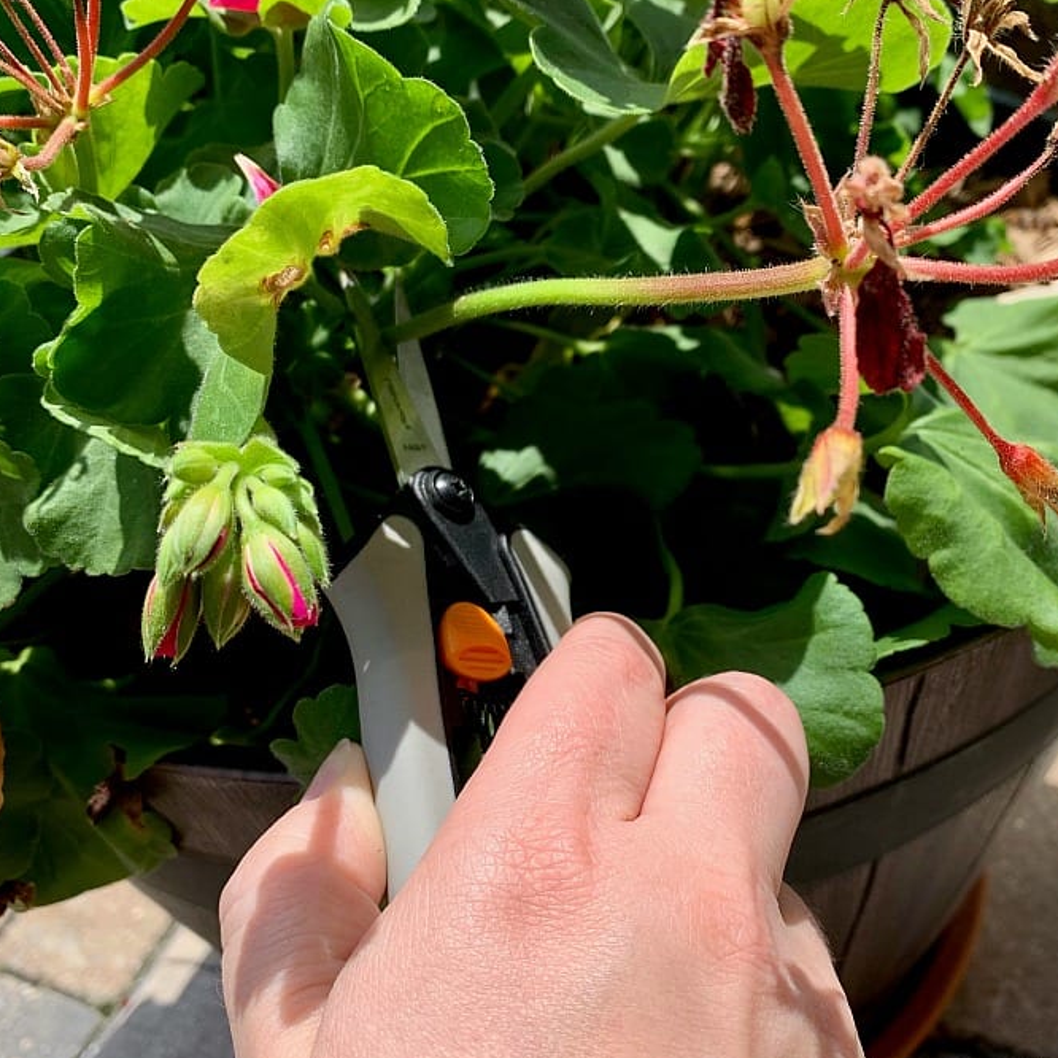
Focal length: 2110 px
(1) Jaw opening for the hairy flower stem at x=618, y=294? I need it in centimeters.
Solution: roughly 0.6 centimetres
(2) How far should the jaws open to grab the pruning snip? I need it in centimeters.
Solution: roughly 4.8 centimetres
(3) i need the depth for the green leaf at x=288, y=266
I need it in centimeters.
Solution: roughly 40.9 centimetres
